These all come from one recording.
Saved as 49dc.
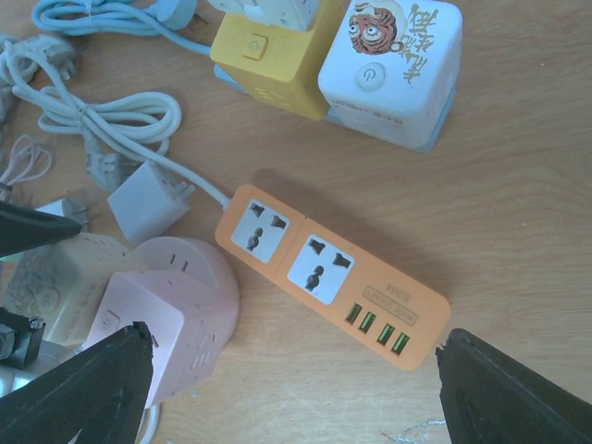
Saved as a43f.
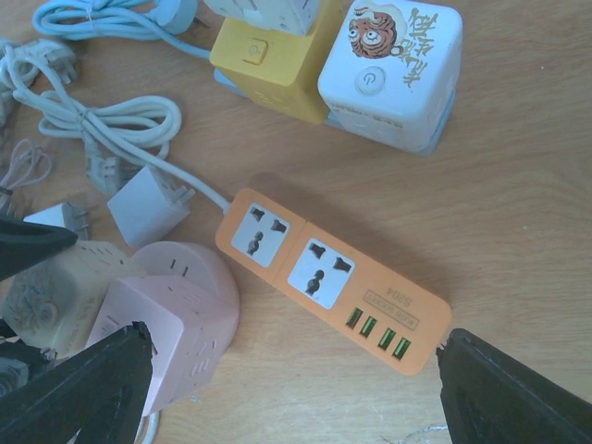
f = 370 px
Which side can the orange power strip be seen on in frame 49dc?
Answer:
right
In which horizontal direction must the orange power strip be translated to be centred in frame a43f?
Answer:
left
